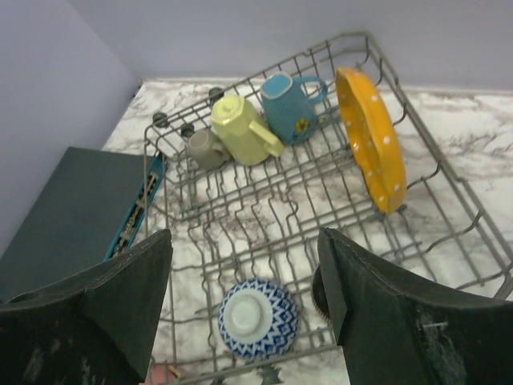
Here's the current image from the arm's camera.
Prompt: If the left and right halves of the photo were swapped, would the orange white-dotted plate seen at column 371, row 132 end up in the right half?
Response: no

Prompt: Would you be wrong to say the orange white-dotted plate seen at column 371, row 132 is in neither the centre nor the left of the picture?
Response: no

